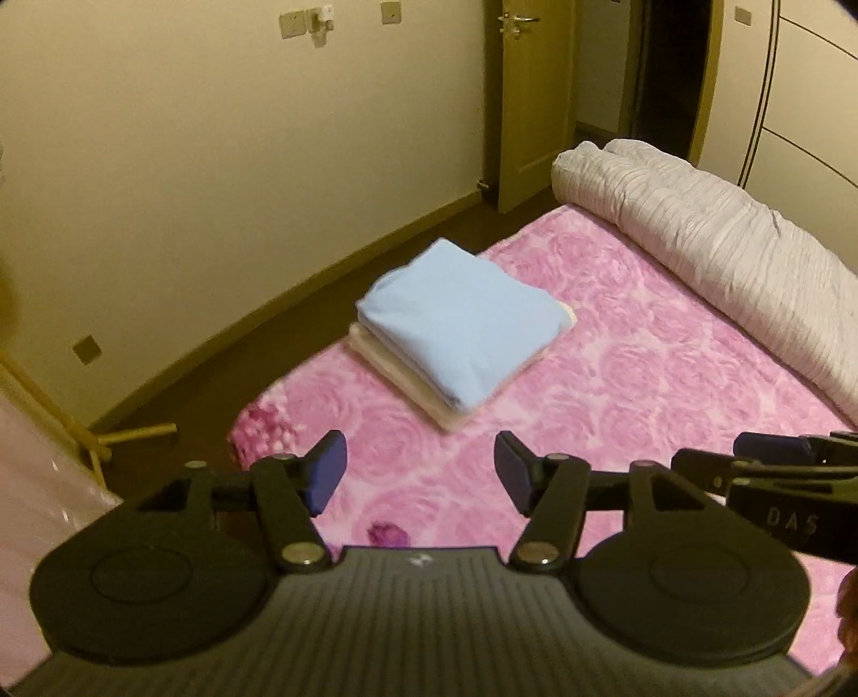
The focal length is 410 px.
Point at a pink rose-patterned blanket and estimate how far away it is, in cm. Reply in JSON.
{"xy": [616, 386], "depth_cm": 60.8}
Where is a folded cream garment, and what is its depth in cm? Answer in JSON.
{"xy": [407, 384], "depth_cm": 60.1}
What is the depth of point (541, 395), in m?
0.598
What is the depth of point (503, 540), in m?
0.454
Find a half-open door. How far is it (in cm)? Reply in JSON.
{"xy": [529, 108], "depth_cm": 163.3}
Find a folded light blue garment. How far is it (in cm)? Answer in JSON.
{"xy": [459, 333], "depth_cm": 58.7}
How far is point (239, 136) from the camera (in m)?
1.013
